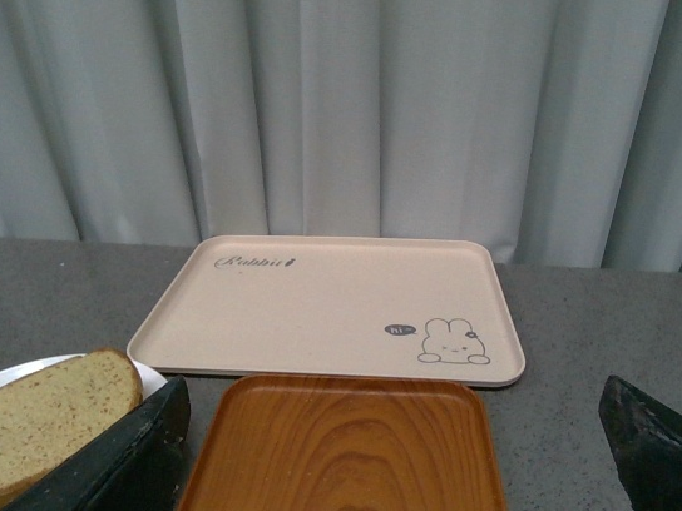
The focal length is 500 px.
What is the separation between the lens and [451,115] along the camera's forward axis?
57.2cm

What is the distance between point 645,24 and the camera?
0.499 metres

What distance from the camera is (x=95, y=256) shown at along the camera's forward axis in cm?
67.2

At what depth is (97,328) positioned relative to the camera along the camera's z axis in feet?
1.735

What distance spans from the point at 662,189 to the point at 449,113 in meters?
0.278

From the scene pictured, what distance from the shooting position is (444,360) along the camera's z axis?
0.473 metres

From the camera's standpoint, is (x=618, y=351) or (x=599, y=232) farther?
(x=599, y=232)

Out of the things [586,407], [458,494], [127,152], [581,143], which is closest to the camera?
[458,494]

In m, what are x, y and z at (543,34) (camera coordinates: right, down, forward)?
(0.209, -0.228, 0.520)

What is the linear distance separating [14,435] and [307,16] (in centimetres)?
45.4

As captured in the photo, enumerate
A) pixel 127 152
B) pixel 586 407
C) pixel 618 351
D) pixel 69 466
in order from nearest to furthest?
pixel 69 466 → pixel 586 407 → pixel 618 351 → pixel 127 152

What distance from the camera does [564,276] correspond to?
0.610m

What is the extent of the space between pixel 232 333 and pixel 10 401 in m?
0.213

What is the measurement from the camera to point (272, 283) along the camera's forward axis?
0.597 meters

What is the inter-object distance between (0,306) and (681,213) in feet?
2.650

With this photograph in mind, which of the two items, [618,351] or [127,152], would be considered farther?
[127,152]

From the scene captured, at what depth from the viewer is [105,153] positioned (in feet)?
2.106

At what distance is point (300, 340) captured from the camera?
19.93 inches

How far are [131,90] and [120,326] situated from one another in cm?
27.6

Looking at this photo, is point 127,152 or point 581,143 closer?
point 581,143

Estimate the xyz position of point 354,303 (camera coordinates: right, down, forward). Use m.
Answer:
(0.015, 0.054, 0.560)

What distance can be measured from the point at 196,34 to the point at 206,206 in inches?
8.13

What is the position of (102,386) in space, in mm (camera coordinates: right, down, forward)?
(-168, 92, 347)
